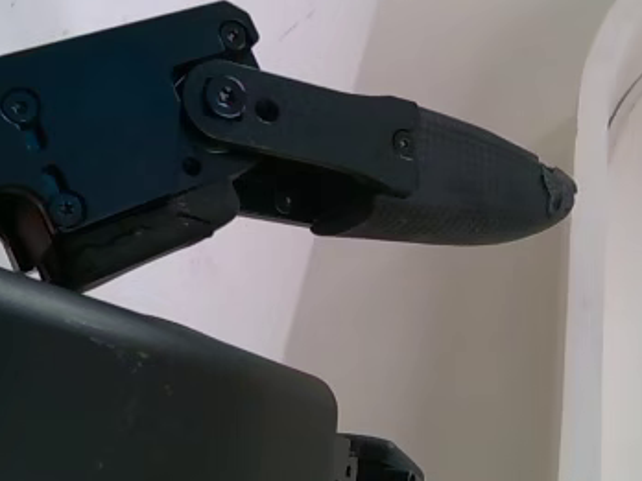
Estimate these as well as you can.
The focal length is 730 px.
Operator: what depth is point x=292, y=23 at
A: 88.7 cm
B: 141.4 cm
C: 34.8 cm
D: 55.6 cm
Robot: D
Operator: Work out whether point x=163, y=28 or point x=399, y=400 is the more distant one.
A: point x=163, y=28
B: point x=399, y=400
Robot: B
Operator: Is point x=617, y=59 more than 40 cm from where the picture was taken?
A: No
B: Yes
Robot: B
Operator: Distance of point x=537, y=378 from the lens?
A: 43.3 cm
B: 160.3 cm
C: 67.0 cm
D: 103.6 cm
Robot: C
